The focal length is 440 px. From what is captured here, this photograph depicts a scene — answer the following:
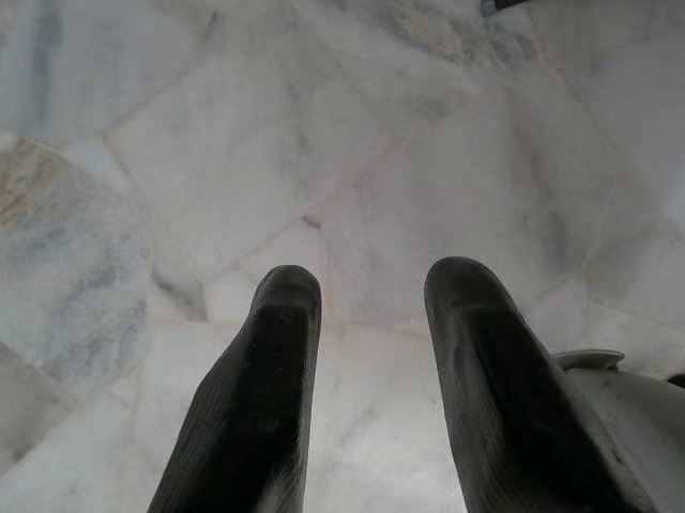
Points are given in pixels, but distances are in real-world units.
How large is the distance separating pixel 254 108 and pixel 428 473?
2.104 ft

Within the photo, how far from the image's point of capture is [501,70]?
0.68 meters

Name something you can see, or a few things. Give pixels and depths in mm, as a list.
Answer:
- floor (353, 160): 689 mm

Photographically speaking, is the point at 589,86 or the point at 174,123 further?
the point at 174,123

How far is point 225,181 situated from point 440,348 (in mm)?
672

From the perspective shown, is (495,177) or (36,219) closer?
(495,177)

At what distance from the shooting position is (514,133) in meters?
0.67

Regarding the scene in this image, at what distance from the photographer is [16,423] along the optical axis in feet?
2.38

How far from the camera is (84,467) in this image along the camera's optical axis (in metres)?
0.71

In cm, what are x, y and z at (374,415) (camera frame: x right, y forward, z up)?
(4.7, 65.9, -25.1)

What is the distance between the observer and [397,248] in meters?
0.67

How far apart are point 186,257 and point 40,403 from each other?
355 mm

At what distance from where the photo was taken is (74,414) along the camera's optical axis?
0.72 metres

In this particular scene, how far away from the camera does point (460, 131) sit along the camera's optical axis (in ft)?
2.22

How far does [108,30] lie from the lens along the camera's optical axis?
0.78 meters

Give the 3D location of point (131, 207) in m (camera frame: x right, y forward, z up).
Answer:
(-0.358, 0.728, 0.074)

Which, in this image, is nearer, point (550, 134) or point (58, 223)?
point (550, 134)

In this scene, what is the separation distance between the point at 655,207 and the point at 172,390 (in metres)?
0.81
